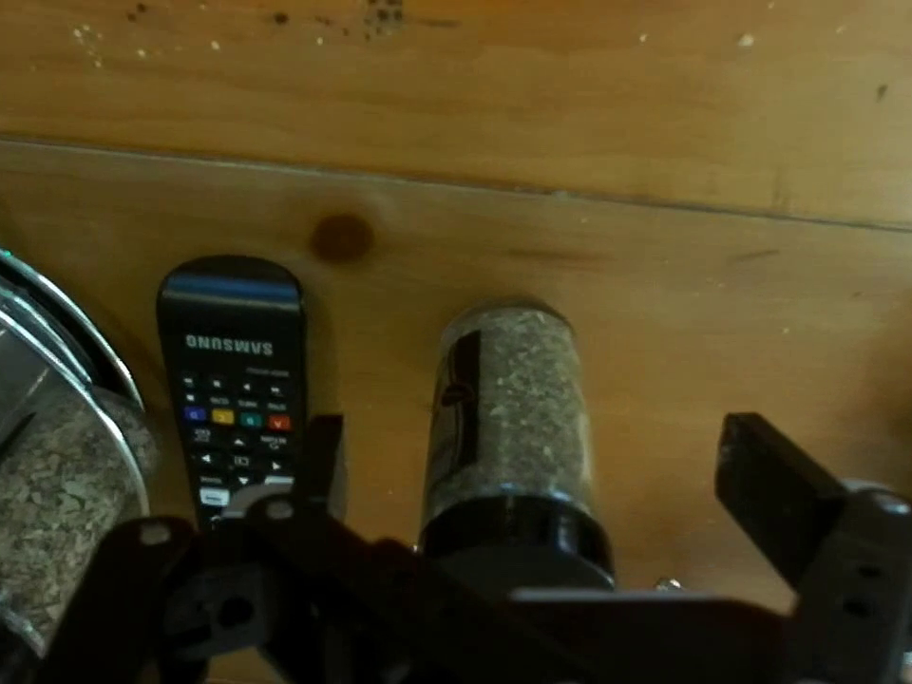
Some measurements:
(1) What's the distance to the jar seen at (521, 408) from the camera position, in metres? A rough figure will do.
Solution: Approximately 0.17 m.
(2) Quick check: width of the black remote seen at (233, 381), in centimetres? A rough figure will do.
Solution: Approximately 4 cm.
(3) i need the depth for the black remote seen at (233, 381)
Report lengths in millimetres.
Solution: Approximately 209 mm.
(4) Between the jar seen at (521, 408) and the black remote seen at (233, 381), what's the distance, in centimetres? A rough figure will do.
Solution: Approximately 9 cm.
